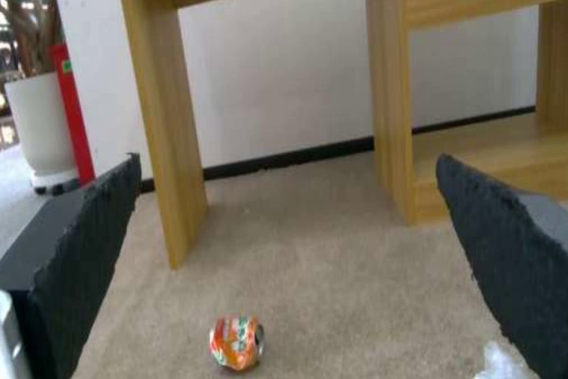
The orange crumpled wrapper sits 64.4 centimeters from the camera.
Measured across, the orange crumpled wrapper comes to 9.9 centimeters.
